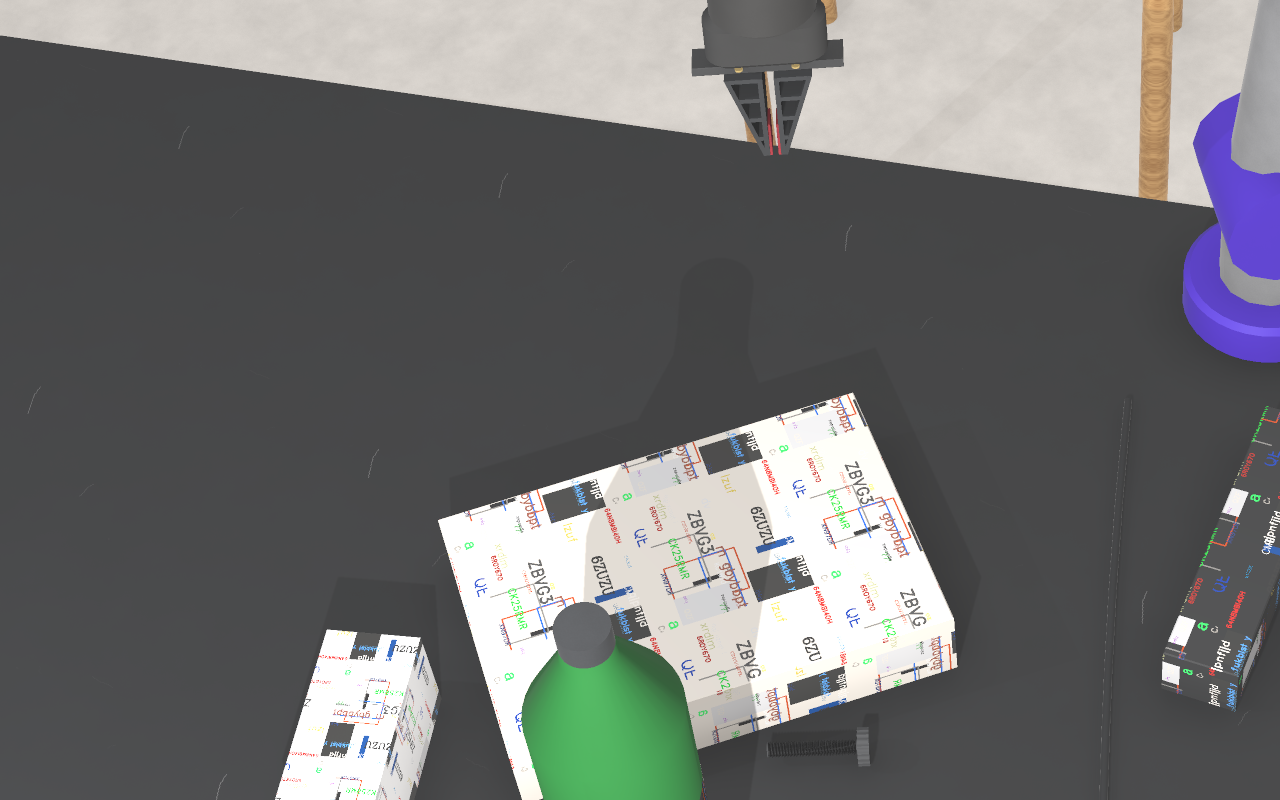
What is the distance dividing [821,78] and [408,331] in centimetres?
114.5

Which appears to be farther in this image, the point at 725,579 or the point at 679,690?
the point at 725,579

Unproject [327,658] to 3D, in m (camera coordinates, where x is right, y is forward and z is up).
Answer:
(-0.193, 1.657, -0.160)

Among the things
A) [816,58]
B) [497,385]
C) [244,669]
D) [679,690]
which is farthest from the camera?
[497,385]

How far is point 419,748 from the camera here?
1.673 metres

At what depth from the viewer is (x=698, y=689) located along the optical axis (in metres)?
1.627

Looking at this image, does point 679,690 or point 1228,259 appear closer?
point 679,690

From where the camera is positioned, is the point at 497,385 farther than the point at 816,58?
Yes

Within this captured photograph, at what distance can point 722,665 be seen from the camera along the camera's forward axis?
5.367 feet

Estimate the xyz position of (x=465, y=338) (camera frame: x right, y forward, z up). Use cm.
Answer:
(-12.4, 190.4, 4.4)

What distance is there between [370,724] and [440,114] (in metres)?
0.595

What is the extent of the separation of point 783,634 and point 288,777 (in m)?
0.312

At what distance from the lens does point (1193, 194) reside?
2.780m

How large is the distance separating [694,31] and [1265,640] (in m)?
1.515

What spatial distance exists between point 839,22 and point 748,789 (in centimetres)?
152.5

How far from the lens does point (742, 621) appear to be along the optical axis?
5.427ft

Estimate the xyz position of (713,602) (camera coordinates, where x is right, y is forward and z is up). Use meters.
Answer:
(0.046, 1.666, -0.126)

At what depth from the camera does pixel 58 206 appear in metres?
2.041

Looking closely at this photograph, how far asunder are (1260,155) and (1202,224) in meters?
0.200

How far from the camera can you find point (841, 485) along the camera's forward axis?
1710 millimetres

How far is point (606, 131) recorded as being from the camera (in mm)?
2015

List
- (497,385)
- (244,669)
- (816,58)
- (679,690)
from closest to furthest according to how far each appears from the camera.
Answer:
(679,690)
(816,58)
(244,669)
(497,385)

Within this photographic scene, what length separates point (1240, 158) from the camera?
5.587ft
